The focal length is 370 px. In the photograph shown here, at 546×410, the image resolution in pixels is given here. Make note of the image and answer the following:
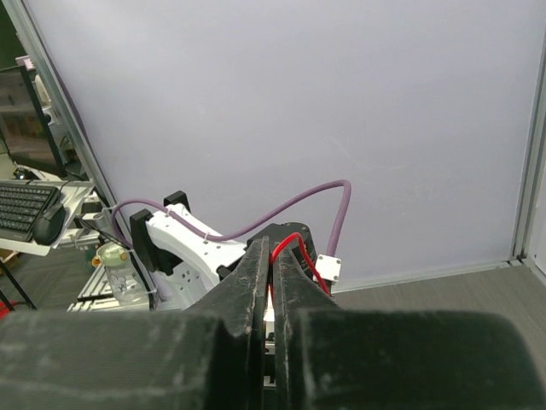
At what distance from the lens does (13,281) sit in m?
2.350

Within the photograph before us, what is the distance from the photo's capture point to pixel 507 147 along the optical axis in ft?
2.776

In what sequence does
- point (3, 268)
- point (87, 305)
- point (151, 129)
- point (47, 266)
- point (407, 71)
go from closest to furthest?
point (407, 71), point (151, 129), point (87, 305), point (3, 268), point (47, 266)

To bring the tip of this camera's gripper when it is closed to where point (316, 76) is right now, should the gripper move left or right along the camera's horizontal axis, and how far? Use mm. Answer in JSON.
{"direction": "right", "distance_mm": 92}

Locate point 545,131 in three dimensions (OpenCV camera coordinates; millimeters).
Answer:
(605, -162, 802)

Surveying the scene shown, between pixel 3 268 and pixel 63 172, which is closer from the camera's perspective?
pixel 63 172

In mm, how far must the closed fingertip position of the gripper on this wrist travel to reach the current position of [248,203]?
792

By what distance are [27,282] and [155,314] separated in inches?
132.36

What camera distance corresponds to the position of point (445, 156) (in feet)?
2.830

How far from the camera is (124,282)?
1107mm

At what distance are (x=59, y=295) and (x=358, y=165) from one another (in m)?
2.494

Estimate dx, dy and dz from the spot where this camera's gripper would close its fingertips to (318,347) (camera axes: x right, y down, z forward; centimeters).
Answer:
(0.5, -0.4, -11.5)

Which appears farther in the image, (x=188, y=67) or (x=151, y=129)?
(x=151, y=129)

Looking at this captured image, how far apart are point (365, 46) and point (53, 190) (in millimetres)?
786

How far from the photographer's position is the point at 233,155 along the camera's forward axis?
0.873 m

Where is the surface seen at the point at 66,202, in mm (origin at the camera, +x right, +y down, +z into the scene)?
(-486, -7, 873)

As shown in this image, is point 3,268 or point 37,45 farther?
point 3,268

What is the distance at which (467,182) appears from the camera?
0.894 meters

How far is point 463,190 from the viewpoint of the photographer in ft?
2.969

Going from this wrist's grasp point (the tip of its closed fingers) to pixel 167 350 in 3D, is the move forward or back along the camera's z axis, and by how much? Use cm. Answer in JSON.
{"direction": "back", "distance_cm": 11.7}

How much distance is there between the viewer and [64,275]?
277.0 cm

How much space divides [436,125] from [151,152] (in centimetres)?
65.9

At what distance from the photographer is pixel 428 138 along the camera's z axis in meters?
0.841

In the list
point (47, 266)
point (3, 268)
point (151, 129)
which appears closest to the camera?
point (151, 129)

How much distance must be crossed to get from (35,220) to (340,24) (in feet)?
2.613

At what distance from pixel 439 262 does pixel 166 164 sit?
2.553 feet

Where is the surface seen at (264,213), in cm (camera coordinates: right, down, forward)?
(-2.3, 2.1, 95.2)
